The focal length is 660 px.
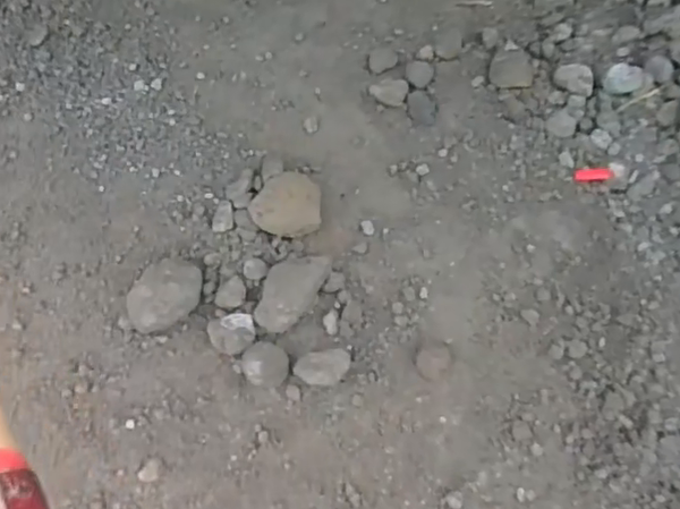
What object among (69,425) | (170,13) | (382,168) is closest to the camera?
(69,425)

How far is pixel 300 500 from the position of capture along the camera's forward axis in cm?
124.1

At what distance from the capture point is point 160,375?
1324 millimetres

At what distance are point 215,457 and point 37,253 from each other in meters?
0.607

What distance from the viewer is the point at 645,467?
1.273 m

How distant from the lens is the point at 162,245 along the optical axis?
144.8 cm

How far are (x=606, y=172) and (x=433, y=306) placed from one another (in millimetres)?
486

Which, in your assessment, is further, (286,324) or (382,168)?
(382,168)

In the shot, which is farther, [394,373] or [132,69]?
[132,69]

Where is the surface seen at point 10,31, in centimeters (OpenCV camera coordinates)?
(-90.5, -61.2, 170.8)

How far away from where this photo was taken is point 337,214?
1546 mm

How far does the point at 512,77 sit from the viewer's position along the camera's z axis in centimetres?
169.6

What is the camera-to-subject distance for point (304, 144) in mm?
1615

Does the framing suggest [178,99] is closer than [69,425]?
No

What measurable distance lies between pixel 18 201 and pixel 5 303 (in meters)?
0.261

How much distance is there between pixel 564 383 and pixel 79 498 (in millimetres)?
943

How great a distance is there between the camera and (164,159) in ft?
5.066

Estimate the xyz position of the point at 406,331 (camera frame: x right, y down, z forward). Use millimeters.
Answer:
(134, 157, 1397)

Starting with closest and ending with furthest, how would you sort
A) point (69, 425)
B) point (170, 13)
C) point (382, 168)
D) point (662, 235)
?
point (69, 425), point (662, 235), point (382, 168), point (170, 13)

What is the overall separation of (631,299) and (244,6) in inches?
48.66

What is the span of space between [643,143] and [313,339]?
2.879 ft

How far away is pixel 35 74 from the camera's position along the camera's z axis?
164.3cm

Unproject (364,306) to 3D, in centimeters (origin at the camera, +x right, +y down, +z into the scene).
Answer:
(4.9, 10.9, 142.0)
